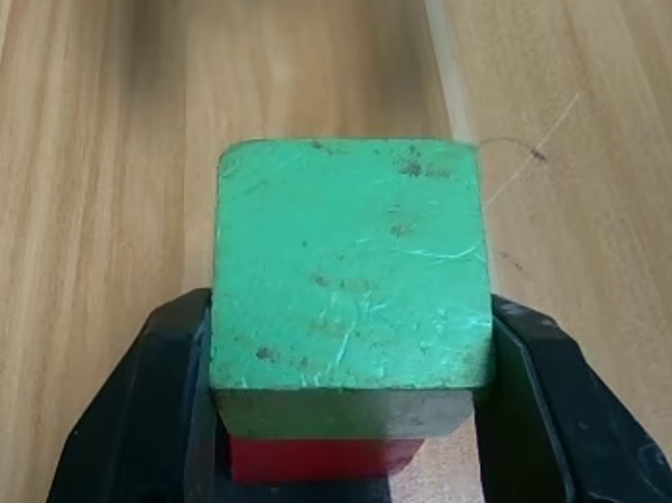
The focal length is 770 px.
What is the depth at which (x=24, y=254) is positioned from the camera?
0.20m

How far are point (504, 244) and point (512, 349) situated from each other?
0.11 m

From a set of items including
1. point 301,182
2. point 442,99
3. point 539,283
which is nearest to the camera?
point 301,182

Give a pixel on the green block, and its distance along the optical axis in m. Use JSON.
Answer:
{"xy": [345, 262], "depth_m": 0.109}

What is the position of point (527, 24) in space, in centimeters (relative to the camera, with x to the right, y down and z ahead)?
(6.4, -7.6, 26.0)

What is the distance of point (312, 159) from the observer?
116 millimetres

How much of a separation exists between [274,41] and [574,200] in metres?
0.10

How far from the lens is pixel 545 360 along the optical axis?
99 mm

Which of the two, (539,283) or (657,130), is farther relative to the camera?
(657,130)

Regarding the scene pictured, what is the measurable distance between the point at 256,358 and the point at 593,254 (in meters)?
0.14

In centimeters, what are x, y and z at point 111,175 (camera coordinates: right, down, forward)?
(-6.3, -2.1, 21.2)

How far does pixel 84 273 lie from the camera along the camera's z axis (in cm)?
19.4

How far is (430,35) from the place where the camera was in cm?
25.4

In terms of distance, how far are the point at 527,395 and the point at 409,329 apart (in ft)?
0.06

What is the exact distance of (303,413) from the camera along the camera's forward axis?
0.371 ft

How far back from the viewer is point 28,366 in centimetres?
17.9

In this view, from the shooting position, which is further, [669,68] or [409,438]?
[669,68]

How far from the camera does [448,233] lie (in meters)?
0.11
